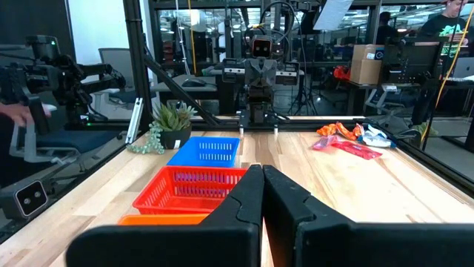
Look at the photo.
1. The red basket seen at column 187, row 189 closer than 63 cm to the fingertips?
yes
